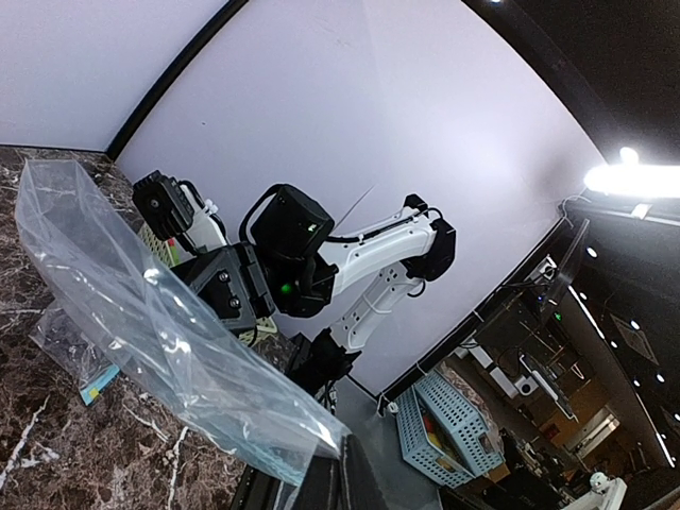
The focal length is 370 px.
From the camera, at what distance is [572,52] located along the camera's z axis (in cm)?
174.8

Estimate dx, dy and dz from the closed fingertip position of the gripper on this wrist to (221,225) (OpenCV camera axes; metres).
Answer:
(-0.097, -0.081, 0.213)

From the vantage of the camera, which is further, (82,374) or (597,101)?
(597,101)

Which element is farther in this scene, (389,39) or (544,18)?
(544,18)

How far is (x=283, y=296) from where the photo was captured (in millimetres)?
397

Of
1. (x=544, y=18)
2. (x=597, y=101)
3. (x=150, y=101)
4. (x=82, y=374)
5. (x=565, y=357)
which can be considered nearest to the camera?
(x=82, y=374)

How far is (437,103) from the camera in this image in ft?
2.628

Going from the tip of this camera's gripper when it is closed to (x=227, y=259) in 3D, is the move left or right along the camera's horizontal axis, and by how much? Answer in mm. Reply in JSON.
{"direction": "left", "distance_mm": 80}

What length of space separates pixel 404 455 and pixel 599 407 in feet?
19.055

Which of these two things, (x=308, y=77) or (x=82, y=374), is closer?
(x=82, y=374)

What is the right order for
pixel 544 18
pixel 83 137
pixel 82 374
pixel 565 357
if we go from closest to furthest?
1. pixel 82 374
2. pixel 83 137
3. pixel 544 18
4. pixel 565 357

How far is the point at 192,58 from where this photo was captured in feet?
2.722

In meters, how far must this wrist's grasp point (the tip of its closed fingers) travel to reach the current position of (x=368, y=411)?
0.834

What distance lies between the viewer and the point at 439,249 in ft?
1.706

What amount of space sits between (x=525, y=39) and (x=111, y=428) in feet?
9.521

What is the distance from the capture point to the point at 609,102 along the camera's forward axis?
1.763 m

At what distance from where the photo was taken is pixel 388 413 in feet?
3.019

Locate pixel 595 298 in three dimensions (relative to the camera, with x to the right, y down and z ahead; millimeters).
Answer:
(3246, 505, 3643)

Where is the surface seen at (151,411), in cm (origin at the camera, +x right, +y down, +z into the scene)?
(-22.7, 19.6, 39.5)

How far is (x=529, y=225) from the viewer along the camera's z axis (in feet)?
2.717

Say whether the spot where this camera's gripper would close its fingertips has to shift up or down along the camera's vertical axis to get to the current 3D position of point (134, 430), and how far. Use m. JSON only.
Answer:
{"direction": "down", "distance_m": 0.150}

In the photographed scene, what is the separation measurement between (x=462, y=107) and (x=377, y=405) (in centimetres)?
79.3

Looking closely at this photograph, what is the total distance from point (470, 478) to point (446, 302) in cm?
46.2

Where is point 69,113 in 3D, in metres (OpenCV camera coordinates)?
(-0.578, -0.317, 0.619)

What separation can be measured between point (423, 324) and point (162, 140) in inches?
33.16

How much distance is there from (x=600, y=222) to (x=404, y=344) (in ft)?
1.863

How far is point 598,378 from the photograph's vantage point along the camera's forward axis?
4.430 m
